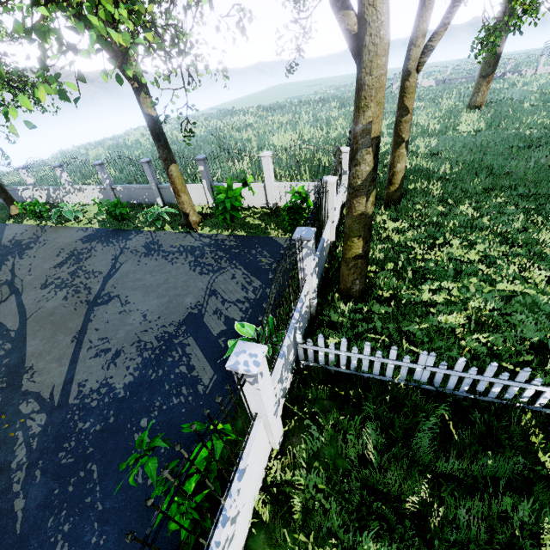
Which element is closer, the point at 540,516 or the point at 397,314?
the point at 540,516

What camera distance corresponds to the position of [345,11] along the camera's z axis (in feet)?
15.2

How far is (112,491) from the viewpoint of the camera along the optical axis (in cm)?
482

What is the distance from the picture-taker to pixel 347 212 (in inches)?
245

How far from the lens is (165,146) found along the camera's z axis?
1089 centimetres

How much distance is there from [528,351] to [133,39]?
10802 millimetres

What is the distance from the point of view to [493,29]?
366 inches

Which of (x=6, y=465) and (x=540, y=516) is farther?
(x=6, y=465)

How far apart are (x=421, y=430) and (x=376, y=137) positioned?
5.47 meters

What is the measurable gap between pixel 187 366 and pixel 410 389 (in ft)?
16.1

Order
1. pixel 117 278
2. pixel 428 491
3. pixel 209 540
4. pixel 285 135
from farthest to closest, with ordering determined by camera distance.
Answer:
pixel 285 135
pixel 117 278
pixel 428 491
pixel 209 540

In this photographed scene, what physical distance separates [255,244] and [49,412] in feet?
25.3

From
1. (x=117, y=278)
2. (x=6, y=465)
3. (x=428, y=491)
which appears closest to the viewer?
(x=428, y=491)

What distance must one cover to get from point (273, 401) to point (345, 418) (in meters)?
1.63

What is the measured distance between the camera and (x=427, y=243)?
29.3 feet

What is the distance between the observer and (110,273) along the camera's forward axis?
34.7 ft

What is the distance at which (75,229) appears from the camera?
14.6m

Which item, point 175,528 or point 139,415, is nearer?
point 175,528

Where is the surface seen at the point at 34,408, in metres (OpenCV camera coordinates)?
(-5.52, 3.07, 6.32)

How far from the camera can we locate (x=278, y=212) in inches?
505

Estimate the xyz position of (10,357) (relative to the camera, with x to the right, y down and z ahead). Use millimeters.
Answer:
(-7421, 2305, 7723)

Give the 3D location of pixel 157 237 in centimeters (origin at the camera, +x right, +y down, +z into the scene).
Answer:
(-534, -170, 1252)

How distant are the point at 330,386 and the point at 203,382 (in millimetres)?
2853
